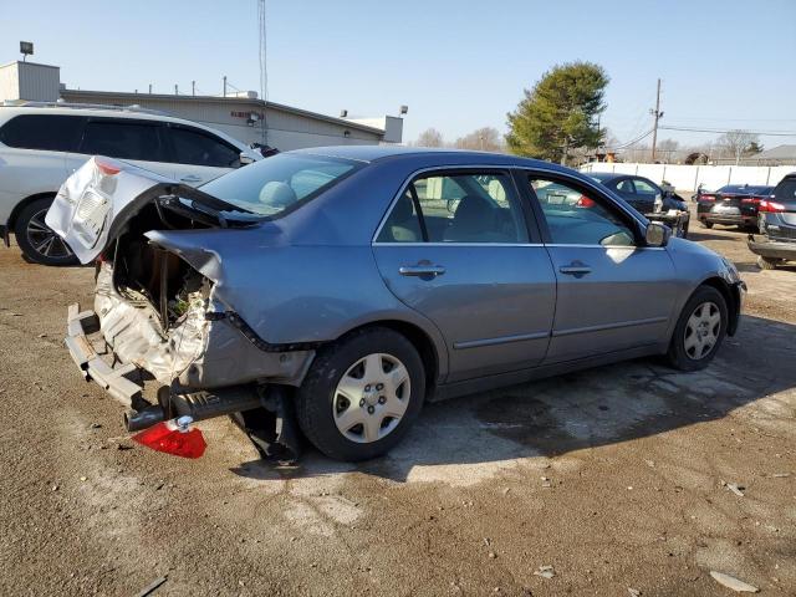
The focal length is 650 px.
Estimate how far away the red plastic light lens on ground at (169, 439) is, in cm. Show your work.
Edges: (133, 435), (205, 451)
Actual size ≈ 31.8 cm
Apparent size = sqrt((205 - 133)^2 + (451 - 435)^2) = 74 px
Distance from the camera = focal length * actual size / apparent size = 650 * 31.8 / 74 = 279.3 cm
